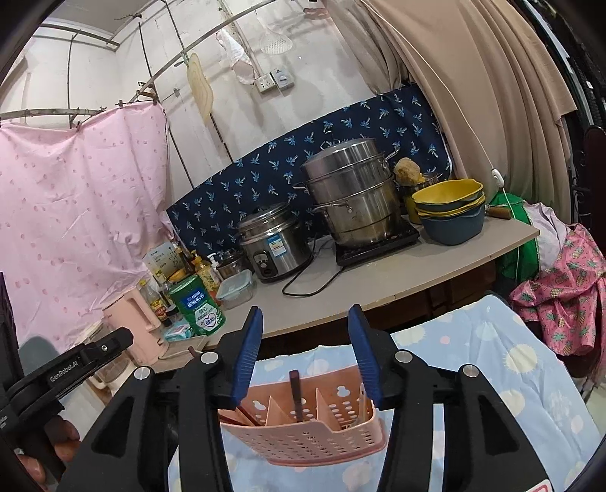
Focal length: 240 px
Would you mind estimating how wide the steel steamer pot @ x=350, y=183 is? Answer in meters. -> roughly 0.270 m
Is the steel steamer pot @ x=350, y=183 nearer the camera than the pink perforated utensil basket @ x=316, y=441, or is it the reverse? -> the pink perforated utensil basket
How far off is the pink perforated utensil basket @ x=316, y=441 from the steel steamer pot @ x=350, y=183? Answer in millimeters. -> roughly 621 mm
